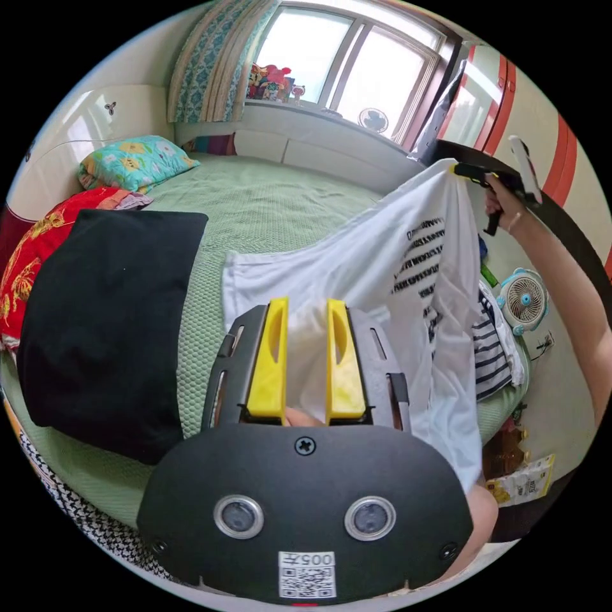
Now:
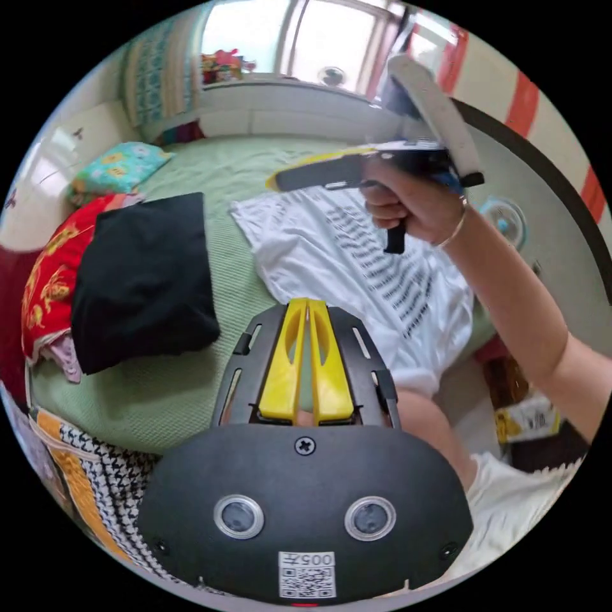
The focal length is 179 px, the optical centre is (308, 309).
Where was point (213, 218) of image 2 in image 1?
[210, 252]
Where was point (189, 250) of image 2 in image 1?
[151, 309]
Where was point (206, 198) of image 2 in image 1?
[211, 223]
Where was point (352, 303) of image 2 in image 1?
hidden
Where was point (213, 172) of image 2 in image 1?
[231, 193]
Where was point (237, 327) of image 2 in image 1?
hidden
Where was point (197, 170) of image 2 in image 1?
[215, 187]
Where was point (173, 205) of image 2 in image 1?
[162, 224]
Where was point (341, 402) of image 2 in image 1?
moved
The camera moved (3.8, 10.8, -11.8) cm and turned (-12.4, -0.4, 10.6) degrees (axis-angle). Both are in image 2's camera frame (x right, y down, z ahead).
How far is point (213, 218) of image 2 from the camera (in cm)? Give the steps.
Same point in image 1: (210, 252)
Lens distortion: too large to triangulate
Depth: about 44.1 cm
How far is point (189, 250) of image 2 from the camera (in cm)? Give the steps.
Same point in image 1: (151, 309)
Lens distortion: too large to triangulate
Depth: about 28.3 cm
